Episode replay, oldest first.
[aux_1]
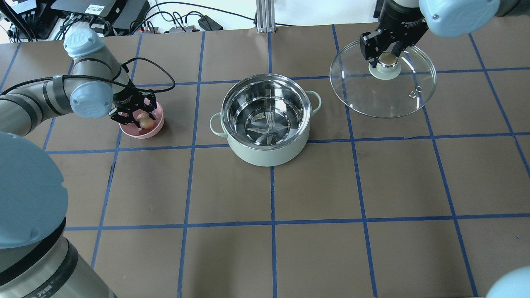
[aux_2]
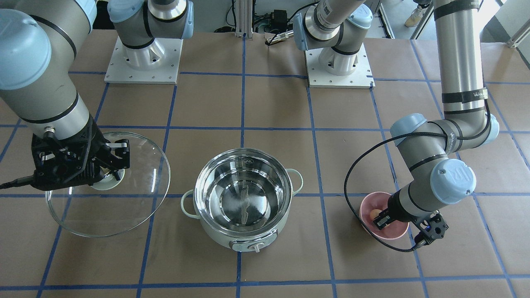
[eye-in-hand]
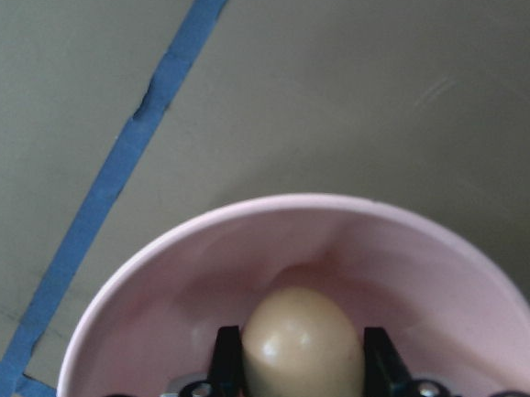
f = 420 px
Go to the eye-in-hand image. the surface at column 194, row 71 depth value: 0.148 m.
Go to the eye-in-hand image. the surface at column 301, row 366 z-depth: 0.128 m.
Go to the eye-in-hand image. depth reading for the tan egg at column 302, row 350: 0.129 m.
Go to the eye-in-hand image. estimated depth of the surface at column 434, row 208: 0.155 m.
